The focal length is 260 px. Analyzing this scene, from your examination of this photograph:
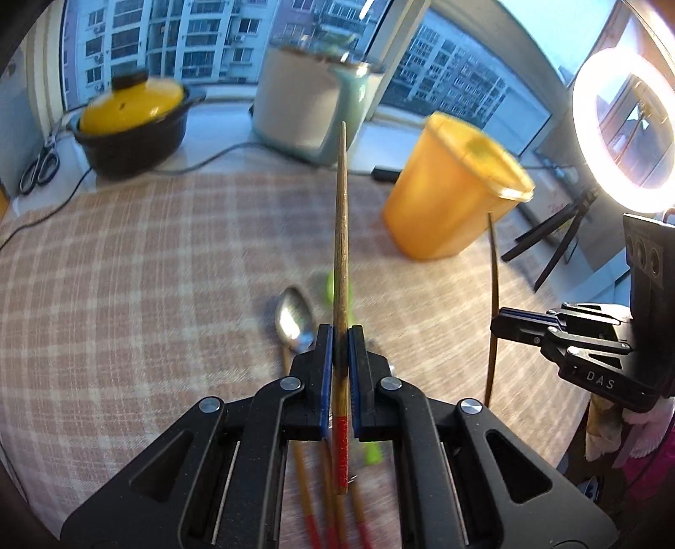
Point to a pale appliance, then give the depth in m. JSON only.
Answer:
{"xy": [312, 105], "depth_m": 0.266}

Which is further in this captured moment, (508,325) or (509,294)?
(509,294)

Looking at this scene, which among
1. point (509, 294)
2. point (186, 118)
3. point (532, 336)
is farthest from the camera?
point (509, 294)

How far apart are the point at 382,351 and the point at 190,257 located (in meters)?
0.192

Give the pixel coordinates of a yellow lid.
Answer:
(132,105)

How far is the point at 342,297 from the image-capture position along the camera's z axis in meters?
0.121

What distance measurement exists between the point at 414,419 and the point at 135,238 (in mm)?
263

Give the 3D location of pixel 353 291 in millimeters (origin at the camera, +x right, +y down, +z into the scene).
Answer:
(15, 22, 246)

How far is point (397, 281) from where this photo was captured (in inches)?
10.65

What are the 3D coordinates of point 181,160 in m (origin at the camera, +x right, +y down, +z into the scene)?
(-0.198, -0.136, 0.266)

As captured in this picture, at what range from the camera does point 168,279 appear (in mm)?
189

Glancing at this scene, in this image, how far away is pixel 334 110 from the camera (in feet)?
0.888

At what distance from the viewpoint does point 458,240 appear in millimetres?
271

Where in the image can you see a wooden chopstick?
(341,236)

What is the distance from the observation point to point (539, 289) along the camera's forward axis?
0.374m

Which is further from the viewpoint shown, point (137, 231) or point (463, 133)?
point (463, 133)

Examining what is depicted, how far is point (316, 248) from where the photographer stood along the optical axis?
0.850 ft

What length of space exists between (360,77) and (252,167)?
6.65 inches

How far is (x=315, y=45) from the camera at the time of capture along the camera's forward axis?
0.820 feet

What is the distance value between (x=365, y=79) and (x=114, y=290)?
1.107 feet

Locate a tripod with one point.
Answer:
[624, 131]
